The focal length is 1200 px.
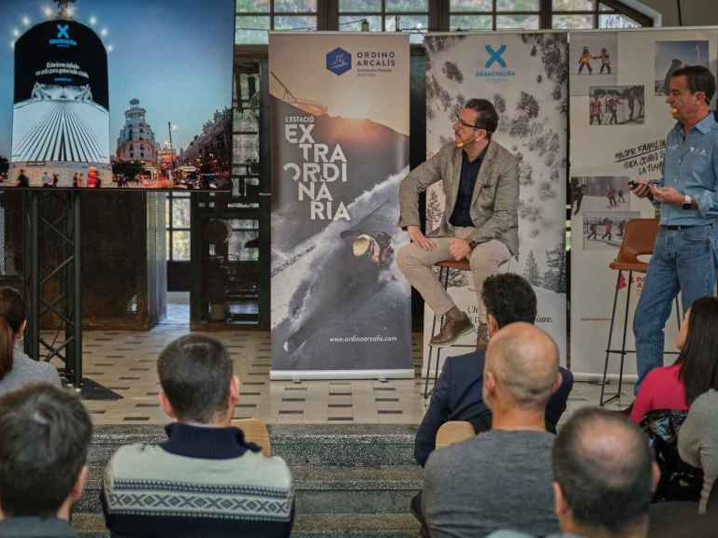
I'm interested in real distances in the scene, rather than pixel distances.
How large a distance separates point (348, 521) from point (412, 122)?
20.6ft

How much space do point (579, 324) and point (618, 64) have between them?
163 cm

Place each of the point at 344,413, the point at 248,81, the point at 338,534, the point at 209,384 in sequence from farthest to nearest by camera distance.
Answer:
the point at 248,81 > the point at 344,413 > the point at 338,534 > the point at 209,384

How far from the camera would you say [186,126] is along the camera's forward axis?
675 cm

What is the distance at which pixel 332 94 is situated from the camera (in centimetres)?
760

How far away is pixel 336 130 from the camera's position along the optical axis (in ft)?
25.0

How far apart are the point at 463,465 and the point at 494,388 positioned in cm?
25

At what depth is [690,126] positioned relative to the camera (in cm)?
598

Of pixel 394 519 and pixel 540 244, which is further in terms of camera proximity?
pixel 540 244

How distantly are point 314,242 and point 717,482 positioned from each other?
454 centimetres

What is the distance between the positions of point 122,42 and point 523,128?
8.35 feet

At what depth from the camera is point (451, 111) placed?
24.9 feet

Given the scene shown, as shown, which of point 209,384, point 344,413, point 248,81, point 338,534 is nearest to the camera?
point 209,384

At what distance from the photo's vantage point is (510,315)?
4375 mm

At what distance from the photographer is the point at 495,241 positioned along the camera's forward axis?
259 inches

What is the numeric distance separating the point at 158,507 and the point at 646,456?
1.18 m

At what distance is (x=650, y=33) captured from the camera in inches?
293

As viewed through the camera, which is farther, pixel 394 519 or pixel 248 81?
pixel 248 81

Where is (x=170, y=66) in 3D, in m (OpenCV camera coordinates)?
(-1.06, -1.14, 6.75)

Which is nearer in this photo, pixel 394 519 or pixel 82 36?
pixel 394 519

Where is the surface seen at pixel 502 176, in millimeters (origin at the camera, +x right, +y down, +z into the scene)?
(782, -507, 6595)

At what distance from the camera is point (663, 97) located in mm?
7493

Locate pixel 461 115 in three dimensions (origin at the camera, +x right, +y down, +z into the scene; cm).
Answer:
(57, -85, 671)
